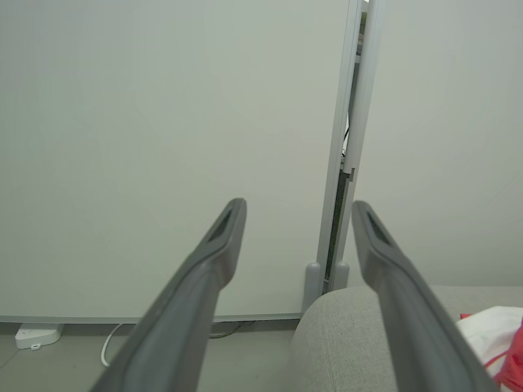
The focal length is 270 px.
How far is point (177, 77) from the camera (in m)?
0.520
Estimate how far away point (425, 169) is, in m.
0.663
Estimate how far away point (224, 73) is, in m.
0.531
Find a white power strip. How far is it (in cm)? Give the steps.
Pixel: (35, 335)
Opposite edges: (15, 336), (60, 336)
Apparent span = 60 - 15 = 45 px
Actual span ≈ 10.2 cm
Depth = focal length * actual span / apparent span = 270 * 10.2 / 45 = 61.2 cm
